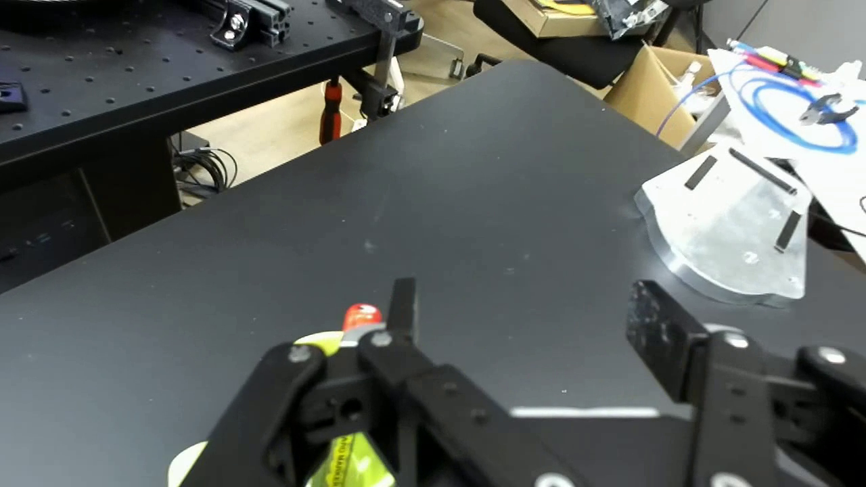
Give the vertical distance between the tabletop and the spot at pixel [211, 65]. It's 2.6 inches up.
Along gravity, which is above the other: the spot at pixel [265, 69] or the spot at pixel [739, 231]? It's the spot at pixel [265, 69].
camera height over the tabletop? The camera is at 13.2 inches.
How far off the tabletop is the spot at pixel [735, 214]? Its height is 0.8 inches.
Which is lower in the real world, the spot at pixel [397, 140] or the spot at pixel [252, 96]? It's the spot at pixel [397, 140].
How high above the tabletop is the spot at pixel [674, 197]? It's 0.8 inches up.
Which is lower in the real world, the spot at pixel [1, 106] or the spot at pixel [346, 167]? It's the spot at pixel [346, 167].
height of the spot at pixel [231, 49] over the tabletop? It's 2.7 inches up.
